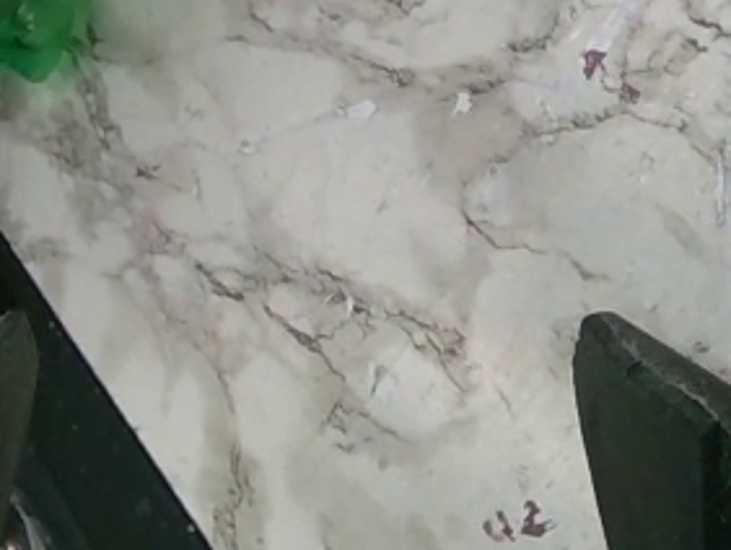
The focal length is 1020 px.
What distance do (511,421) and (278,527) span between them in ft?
0.309

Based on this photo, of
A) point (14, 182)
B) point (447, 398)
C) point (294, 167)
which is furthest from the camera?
point (14, 182)

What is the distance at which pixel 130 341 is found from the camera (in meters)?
0.407

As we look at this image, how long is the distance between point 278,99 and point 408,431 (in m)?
0.139

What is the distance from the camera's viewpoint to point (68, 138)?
46.1 centimetres

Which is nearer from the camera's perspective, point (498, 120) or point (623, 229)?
point (623, 229)

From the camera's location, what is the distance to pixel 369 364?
336 millimetres

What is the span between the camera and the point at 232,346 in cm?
37.4

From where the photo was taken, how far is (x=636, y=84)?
0.973ft

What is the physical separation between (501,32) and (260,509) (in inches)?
7.06

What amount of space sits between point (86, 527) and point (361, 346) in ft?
0.480

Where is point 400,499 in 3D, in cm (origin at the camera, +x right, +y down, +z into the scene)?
(1.1, 6.9, 31.9)

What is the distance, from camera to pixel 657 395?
11.0 centimetres

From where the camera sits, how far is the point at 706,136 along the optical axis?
11.06 inches

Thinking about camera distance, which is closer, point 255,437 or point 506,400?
point 506,400

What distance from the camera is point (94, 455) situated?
409mm

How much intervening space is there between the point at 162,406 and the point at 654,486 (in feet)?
0.983

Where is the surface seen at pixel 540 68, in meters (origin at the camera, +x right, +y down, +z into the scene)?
(0.055, -0.065, 0.317)

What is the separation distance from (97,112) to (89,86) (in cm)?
1.6

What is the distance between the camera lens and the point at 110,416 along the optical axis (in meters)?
0.408

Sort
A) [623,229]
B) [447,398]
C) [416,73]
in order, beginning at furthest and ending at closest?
[416,73] → [447,398] → [623,229]

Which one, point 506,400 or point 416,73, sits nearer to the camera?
point 506,400

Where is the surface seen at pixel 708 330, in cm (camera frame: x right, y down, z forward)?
(9.0, 1.4, 27.1)
